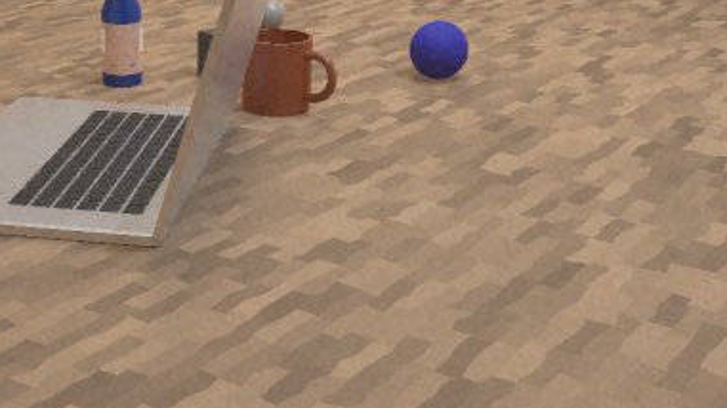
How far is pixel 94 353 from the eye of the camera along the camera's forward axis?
718mm

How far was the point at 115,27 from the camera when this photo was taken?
4.109 feet

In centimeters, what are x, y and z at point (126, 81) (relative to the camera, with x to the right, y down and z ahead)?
(-26.3, -13.7, 127.7)

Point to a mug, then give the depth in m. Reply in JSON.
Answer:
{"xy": [283, 75], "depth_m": 1.188}

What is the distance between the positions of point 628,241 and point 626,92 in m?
0.44

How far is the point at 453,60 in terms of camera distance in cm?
133.7

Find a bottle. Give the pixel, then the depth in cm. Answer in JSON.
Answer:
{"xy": [121, 33], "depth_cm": 125.5}

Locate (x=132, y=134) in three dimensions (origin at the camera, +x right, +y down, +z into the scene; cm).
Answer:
(-21.8, -6.6, 108.9)

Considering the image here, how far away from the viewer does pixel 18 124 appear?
1.10 m

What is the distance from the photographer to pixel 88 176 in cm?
97.7

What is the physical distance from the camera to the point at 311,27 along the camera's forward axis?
62.81 inches

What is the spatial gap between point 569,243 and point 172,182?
0.31 meters

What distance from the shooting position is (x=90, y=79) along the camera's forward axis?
1.31 meters

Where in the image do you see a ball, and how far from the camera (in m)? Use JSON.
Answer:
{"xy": [439, 50], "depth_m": 1.330}

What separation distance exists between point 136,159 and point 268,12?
0.58m

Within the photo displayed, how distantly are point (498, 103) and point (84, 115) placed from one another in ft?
1.46

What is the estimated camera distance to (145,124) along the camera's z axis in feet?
3.67

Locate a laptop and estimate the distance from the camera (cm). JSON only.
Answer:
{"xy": [98, 147], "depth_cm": 104.8}
